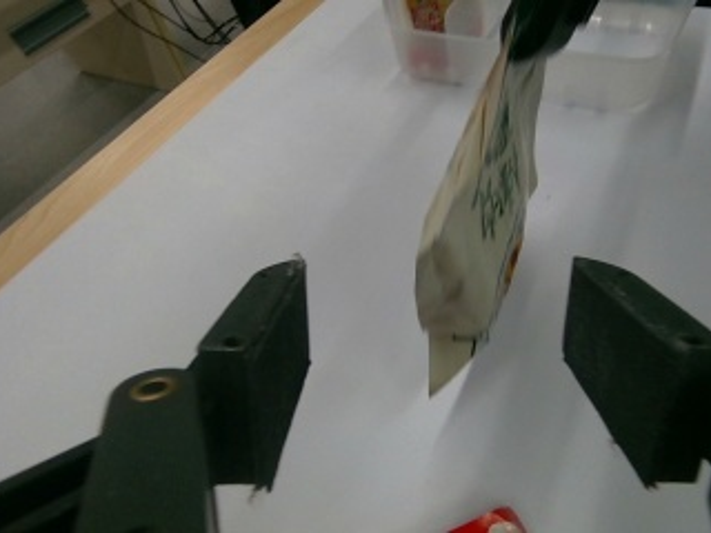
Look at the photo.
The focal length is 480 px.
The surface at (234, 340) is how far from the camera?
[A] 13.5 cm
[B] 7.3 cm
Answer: B
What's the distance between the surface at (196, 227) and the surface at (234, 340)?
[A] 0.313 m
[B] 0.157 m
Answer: A
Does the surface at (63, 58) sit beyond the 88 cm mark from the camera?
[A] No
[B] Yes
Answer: B
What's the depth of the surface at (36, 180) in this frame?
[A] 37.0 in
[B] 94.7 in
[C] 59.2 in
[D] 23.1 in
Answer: C
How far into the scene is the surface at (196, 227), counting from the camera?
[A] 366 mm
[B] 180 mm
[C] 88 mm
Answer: A
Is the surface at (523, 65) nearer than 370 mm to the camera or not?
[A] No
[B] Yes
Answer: B
